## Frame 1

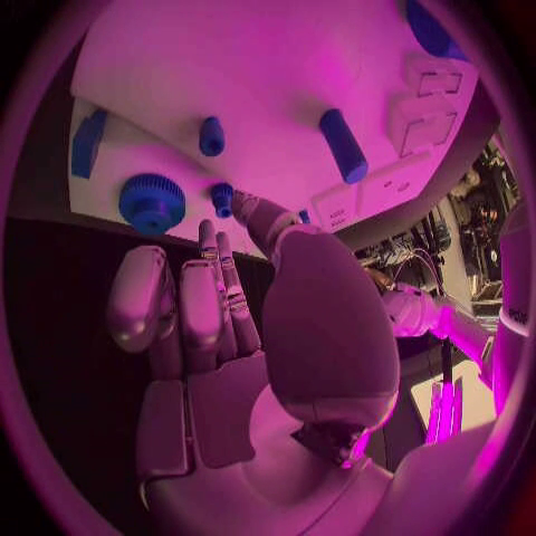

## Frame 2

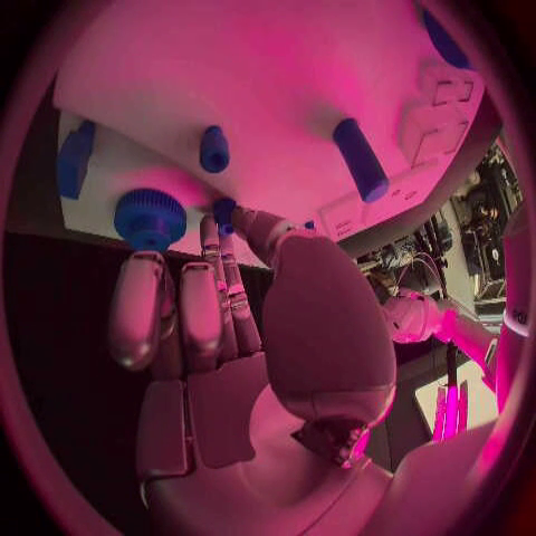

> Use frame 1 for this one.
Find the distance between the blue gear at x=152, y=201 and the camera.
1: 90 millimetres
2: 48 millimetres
1: 90 millimetres
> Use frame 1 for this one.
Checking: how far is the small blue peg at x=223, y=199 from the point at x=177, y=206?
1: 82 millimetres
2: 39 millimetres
2: 39 millimetres
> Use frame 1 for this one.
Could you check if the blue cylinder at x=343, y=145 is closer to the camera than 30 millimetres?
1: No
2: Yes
1: No
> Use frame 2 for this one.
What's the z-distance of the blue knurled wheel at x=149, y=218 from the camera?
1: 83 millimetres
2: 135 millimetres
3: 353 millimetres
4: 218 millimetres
1: 83 millimetres
